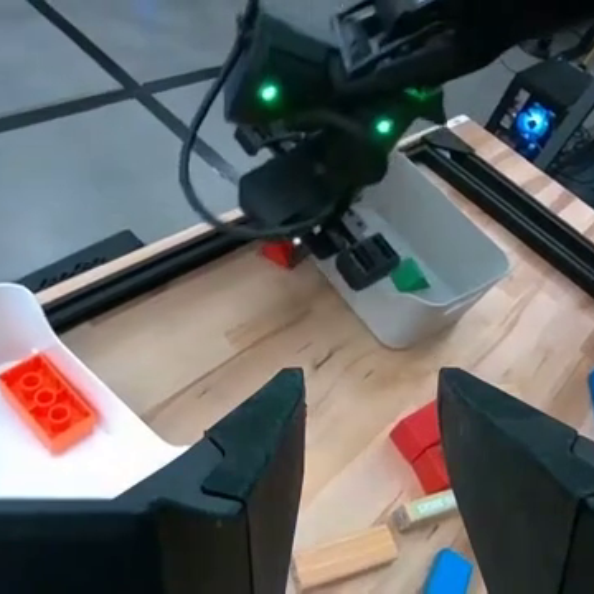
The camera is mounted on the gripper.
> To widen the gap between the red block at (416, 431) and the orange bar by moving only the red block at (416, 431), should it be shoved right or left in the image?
right
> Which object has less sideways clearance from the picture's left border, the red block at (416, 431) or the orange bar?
the orange bar
